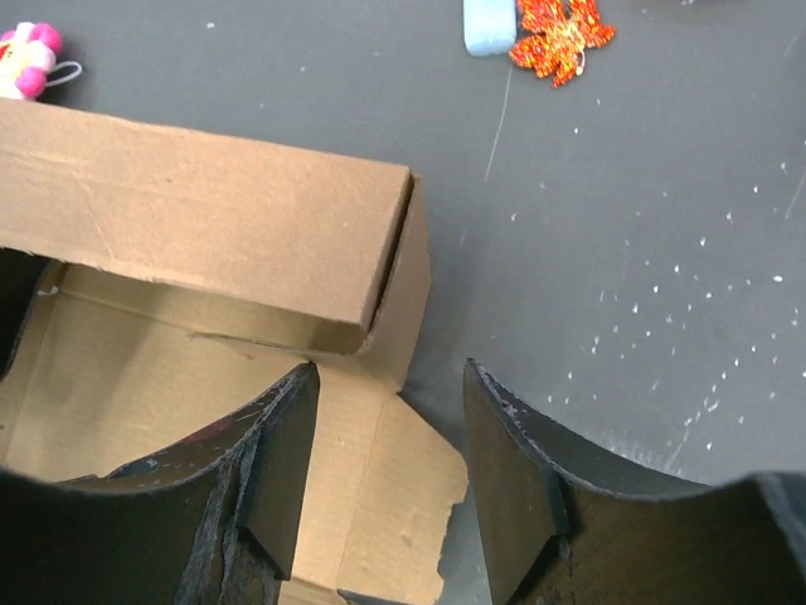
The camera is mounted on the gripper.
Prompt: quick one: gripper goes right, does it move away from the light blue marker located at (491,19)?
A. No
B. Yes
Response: A

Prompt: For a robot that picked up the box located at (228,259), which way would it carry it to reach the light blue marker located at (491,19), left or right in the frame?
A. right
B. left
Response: A

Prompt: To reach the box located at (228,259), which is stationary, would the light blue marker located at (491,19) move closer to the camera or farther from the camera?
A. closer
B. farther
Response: A

